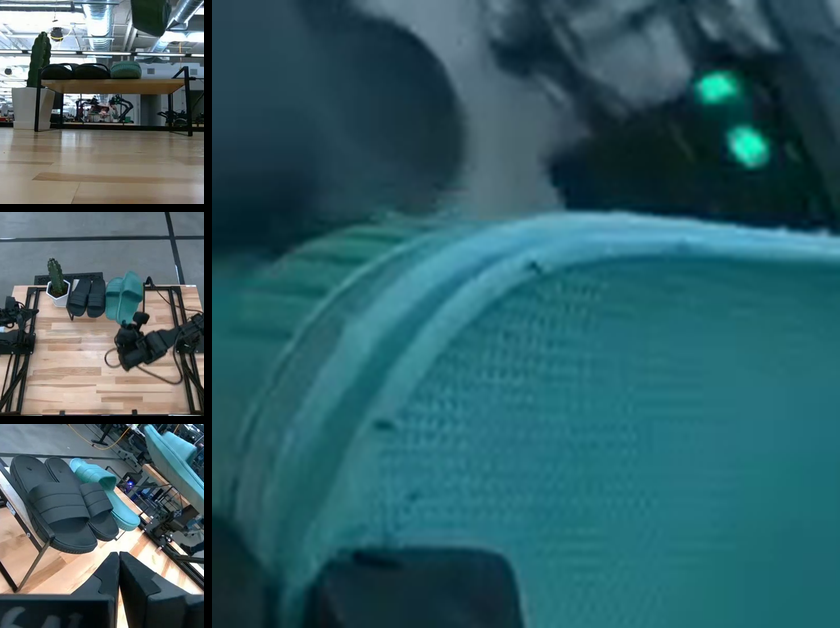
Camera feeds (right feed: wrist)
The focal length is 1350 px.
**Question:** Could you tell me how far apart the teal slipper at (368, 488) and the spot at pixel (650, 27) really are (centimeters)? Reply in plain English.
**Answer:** The straight-line distance between the teal slipper at (368, 488) and the spot at pixel (650, 27) is 321.2cm.

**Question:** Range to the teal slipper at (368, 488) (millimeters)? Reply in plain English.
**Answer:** The camera sees the teal slipper at (368, 488) at a depth of 109mm.

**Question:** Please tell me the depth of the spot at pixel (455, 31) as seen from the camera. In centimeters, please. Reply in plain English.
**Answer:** Looking through the camera, the spot at pixel (455, 31) is about 297.9cm away.

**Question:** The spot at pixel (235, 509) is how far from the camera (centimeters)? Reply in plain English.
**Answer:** The spot at pixel (235, 509) has a depth from the camera of 10.2cm.

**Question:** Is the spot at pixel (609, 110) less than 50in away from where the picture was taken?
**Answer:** No

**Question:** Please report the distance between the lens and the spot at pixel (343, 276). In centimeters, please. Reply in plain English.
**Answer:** The range from the camera to the spot at pixel (343, 276) is 11.9cm.

